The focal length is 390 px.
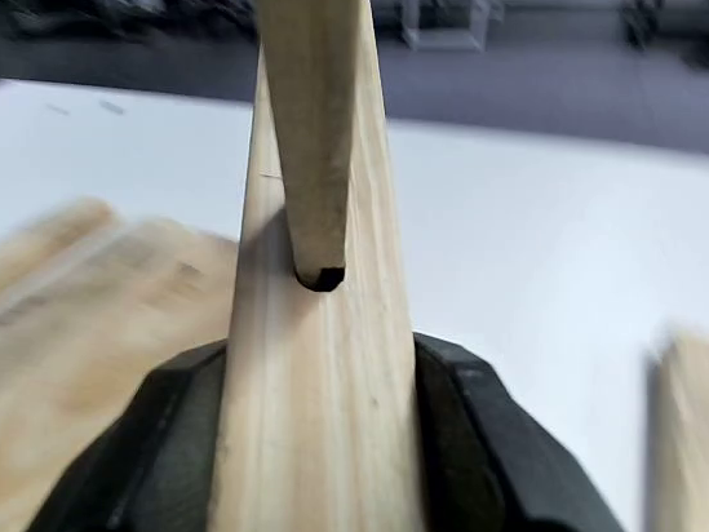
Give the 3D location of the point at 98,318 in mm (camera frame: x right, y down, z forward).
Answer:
(-144, 29, 213)

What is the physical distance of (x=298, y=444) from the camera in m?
0.072

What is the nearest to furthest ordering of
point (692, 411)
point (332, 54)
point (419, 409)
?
point (332, 54)
point (419, 409)
point (692, 411)

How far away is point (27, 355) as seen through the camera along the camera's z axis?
0.196 metres

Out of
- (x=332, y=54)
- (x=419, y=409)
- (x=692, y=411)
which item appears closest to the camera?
(x=332, y=54)

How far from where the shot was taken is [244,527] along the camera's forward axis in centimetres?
6.4

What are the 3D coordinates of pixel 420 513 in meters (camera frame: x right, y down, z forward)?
(0.011, 0.043, 0.065)

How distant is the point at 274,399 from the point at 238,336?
16mm

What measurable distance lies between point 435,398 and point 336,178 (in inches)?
1.72

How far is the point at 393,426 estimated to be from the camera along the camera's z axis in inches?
2.90

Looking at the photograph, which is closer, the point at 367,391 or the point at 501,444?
the point at 501,444

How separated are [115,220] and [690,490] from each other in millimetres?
359

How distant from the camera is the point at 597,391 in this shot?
7.48 inches

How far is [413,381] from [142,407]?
0.164 feet

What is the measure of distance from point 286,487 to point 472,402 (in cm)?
3.6

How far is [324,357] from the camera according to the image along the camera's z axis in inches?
3.18

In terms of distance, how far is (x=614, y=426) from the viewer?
177 mm

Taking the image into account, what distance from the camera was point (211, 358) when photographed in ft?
0.250

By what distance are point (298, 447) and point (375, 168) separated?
78 mm

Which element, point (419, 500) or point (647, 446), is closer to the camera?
point (419, 500)

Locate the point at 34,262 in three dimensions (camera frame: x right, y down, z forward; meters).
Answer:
(-0.217, -0.002, 0.257)

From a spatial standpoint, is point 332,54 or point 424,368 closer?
point 332,54

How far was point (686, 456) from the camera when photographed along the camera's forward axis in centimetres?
14.5
